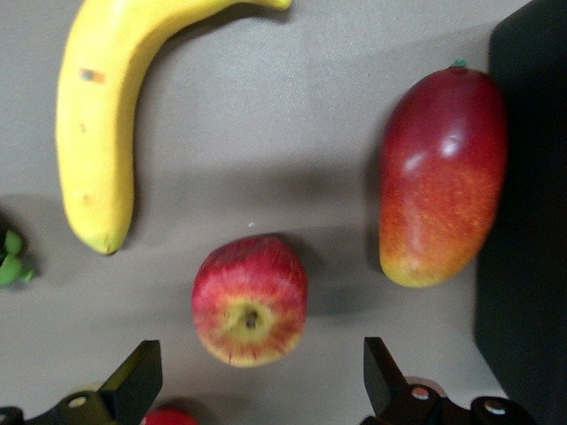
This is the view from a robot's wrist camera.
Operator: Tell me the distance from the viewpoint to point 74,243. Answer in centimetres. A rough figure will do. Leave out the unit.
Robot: 24
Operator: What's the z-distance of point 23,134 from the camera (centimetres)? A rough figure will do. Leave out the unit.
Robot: 22
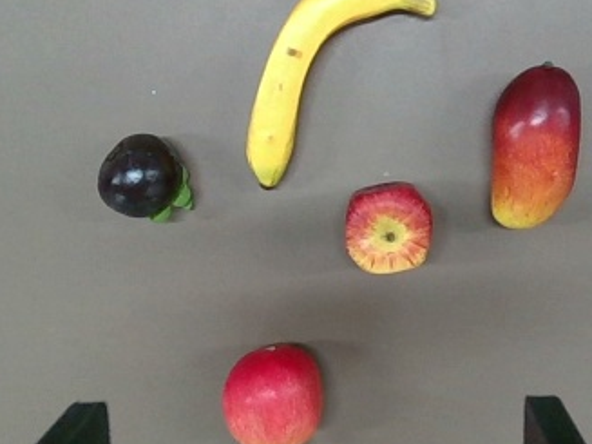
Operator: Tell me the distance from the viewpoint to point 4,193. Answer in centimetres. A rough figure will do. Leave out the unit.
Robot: 59
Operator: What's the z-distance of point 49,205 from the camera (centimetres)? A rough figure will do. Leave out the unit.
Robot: 59
